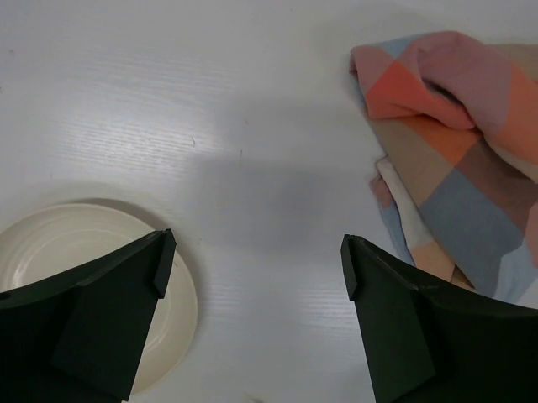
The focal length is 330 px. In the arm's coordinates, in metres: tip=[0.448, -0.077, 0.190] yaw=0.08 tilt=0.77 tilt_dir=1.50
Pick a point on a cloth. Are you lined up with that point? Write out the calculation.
Cloth: at (450, 100)
Where the gripper would land if it went straight down: (238, 199)
Error right in the image: about 0.174 m
Error up in the image: about 0.087 m
Image right, in the arm's axes = (cos(yaw), sin(yaw)) = (cos(0.08), sin(0.08)) = (0.997, 0.080)
Image up, in the arm's axes = (-sin(yaw), cos(yaw)) = (-0.080, 0.997)
Move = error right * image right + error up * image up = 0.174 * (0.997, 0.080) + 0.087 * (-0.080, 0.997) = (0.167, 0.101) m
Target = tip + move = (0.448, -0.077) + (0.167, 0.101) = (0.615, 0.024) m
Length of the move = sqrt(0.167^2 + 0.101^2) = 0.195 m
Lined up (within 0.02 m)? 0.195 >= 0.02, so no
